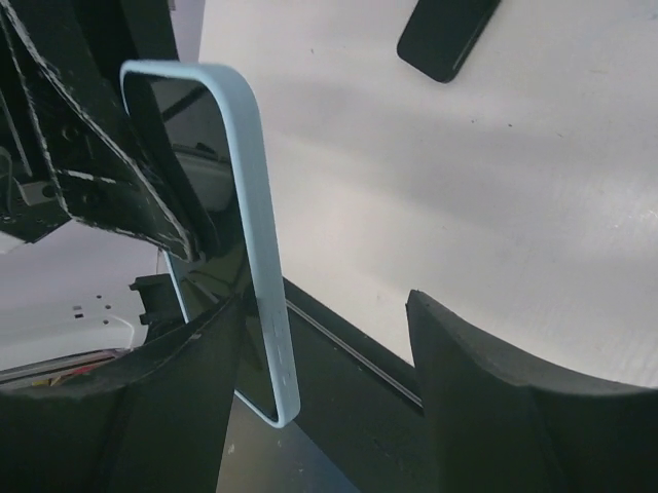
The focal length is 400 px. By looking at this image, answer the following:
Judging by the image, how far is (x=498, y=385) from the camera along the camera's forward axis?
0.075 metres

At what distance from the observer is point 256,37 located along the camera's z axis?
0.530m

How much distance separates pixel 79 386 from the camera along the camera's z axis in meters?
0.067

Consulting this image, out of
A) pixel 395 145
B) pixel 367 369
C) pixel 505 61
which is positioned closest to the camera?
pixel 505 61

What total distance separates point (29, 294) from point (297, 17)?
24.96 inches

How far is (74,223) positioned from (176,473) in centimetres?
74.7

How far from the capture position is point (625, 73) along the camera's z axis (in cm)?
24.7

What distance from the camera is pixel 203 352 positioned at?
10.1 centimetres

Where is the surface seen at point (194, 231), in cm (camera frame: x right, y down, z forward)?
(-5.0, -0.8, 14.8)

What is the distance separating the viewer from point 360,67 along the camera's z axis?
0.402m

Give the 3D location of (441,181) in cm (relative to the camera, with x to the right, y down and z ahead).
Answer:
(9.6, -6.1, 34.4)

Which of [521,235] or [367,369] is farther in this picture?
[367,369]

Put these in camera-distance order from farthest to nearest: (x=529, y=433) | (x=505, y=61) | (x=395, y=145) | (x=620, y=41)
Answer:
(x=395, y=145), (x=505, y=61), (x=620, y=41), (x=529, y=433)

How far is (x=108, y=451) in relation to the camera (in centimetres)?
6.3

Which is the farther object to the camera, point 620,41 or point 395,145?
point 395,145

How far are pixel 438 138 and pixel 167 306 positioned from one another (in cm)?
35.8

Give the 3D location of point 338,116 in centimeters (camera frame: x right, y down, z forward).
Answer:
(0.9, -14.5, 42.7)

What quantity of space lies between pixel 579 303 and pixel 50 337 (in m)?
0.477

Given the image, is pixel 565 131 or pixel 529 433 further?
pixel 565 131

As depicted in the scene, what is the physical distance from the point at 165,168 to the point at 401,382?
31.3 centimetres

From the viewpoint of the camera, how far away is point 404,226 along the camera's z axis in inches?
14.74

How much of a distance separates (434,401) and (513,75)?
273 millimetres

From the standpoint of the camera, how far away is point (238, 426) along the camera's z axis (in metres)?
0.617
